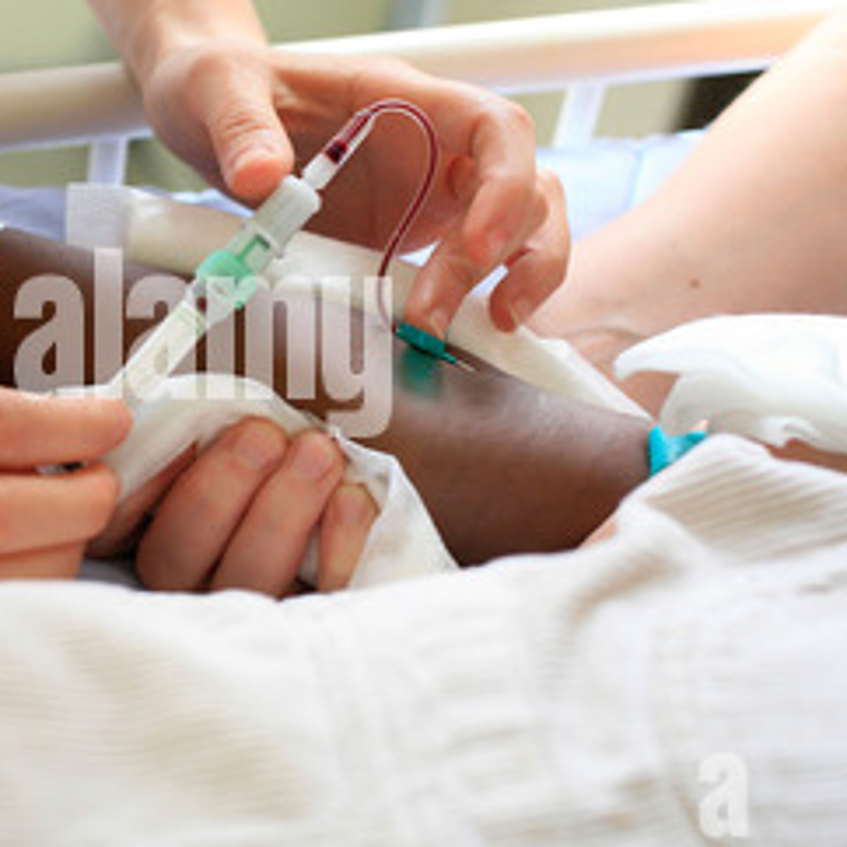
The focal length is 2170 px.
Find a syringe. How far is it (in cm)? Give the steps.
Pixel: (257, 253)
Edge pixels: (113, 393), (414, 106)
Span in pixels = √((414 - 113)² + (393 - 106)²) = 416 px
True span ≈ 11.7 cm
Distance = focal length × true span / span in pixels = 2170 × 11.7 / 416 = 61.0 cm
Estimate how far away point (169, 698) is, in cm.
50.2
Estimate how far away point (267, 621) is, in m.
0.524
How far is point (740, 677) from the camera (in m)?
0.516
